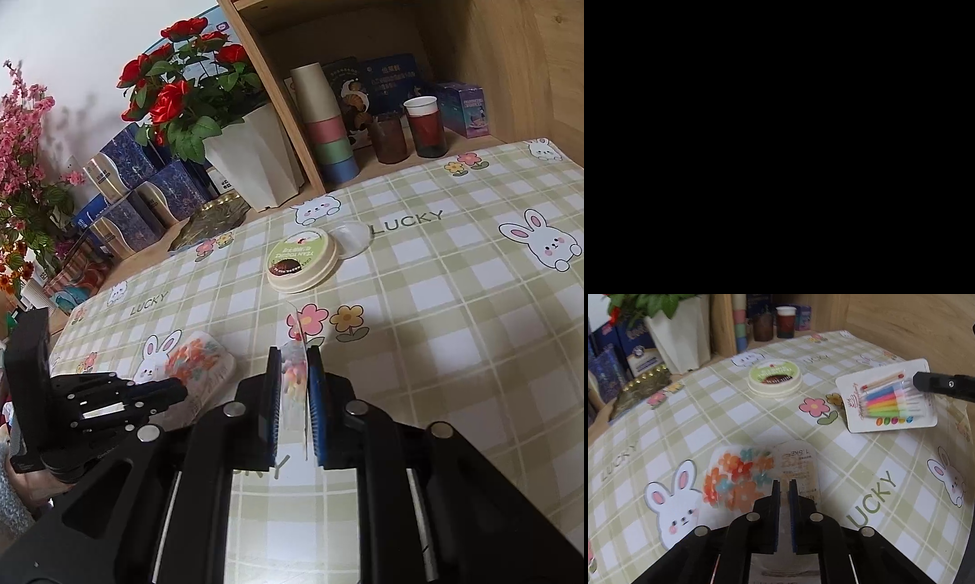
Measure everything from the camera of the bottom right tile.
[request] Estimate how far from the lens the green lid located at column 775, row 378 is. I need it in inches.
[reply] 9.2 inches.
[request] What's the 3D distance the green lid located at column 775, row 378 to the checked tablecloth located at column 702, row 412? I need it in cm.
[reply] 11.5 centimeters.
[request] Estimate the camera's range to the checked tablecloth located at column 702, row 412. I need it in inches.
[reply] 8.5 inches.
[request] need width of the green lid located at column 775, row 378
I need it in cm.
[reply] 7.9 centimeters.
